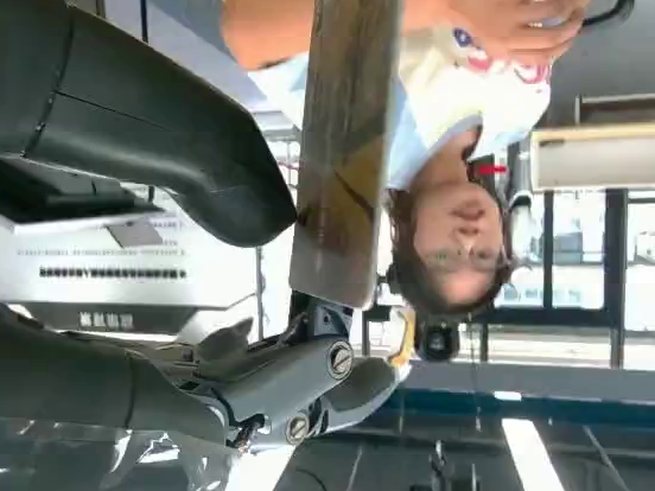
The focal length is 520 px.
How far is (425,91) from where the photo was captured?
751mm

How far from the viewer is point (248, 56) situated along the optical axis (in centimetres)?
65.6

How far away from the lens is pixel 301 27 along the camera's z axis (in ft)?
2.006

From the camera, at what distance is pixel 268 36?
0.627m

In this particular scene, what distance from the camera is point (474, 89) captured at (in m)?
0.778

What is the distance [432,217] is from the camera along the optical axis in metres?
0.820

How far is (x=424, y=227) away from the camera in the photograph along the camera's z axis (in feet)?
2.710
